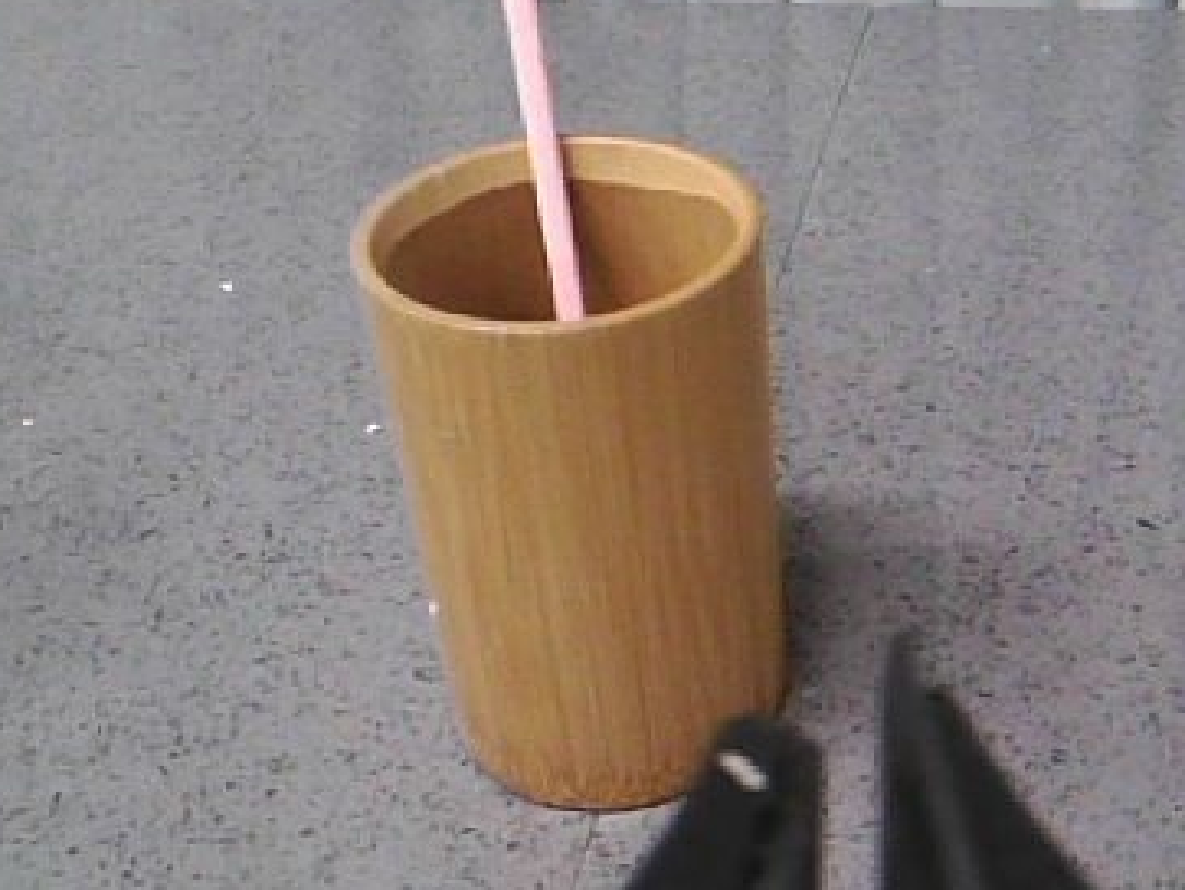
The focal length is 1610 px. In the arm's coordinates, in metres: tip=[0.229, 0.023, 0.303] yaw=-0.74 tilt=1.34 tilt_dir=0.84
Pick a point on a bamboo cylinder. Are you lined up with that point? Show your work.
Bamboo cylinder: pixel (584, 459)
Spot straight below the gripper: below the picture
Error right in the picture ~ -0.054 m
Error up in the picture ~ 0.170 m
Picture right, in the arm's axes = (cos(yaw), sin(yaw)) = (cos(-0.74), sin(-0.74)) = (0.738, -0.674)
Picture up, in the arm's axes = (-sin(yaw), cos(yaw)) = (0.674, 0.738)
Move = error right * picture right + error up * picture up = -0.054 * (0.738, -0.674) + 0.170 * (0.674, 0.738) = (0.075, 0.162) m
Target = tip + move = (0.229, 0.023) + (0.075, 0.162) = (0.304, 0.185) m
Length of the move = sqrt(0.075**2 + 0.162**2) = 0.179 m
Lined up (within 0.02 m)? 0.179 >= 0.02, so no
